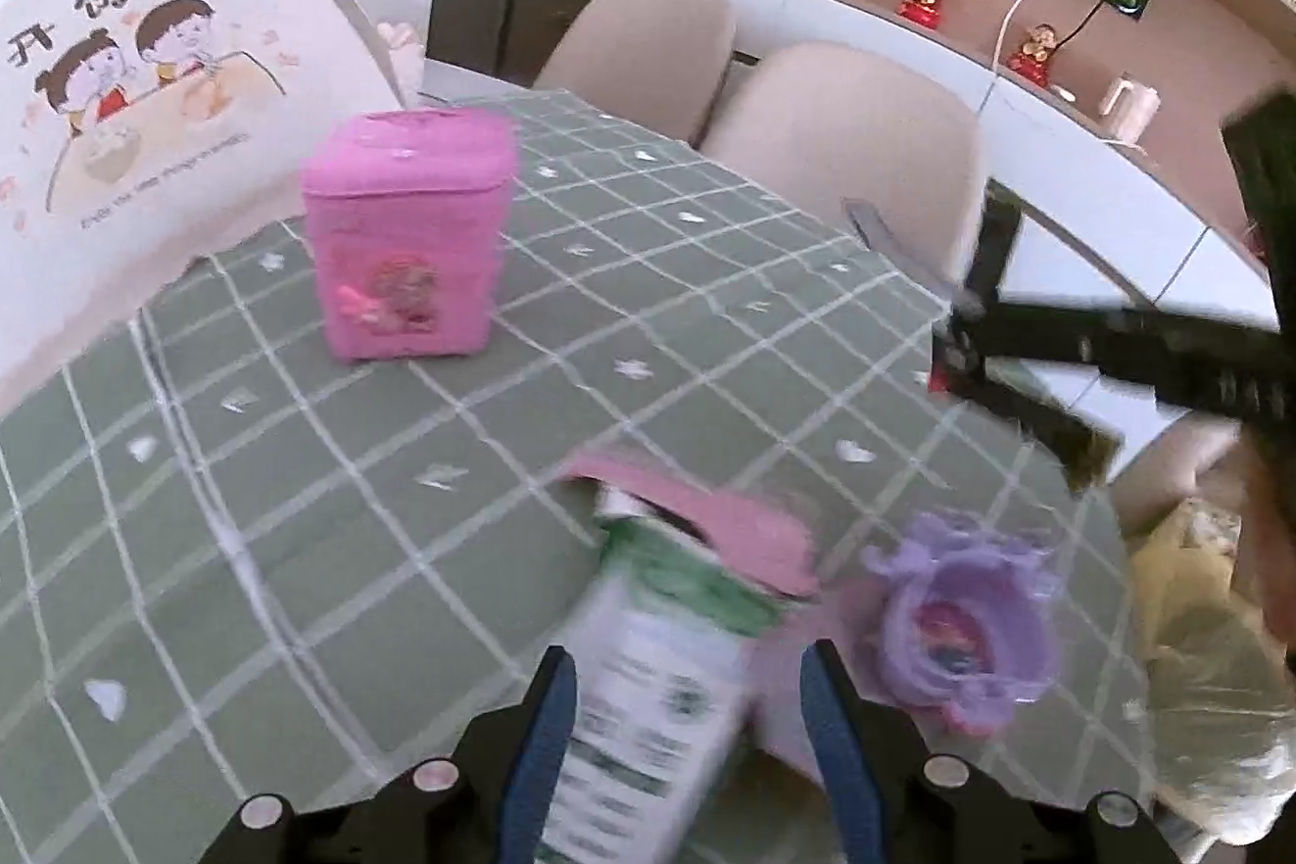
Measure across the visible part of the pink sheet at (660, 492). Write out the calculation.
Real size ≈ 9.9 cm
Edge pixels: (578, 451), (813, 569)
Size in the image = √((813 - 578)² + (569 - 451)²) = 263 px
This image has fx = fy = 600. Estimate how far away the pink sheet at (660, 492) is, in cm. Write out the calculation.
Distance from the camera = focal length × real size / size in the image = 600 × 9.9 / 263 = 22.6 cm
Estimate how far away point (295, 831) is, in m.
0.062
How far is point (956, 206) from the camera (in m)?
0.734
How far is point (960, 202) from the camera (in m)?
0.729
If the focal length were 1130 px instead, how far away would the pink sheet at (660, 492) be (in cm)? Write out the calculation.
Distance from the camera = focal length × real size / size in the image = 1130 × 9.9 / 263 = 42.5 cm
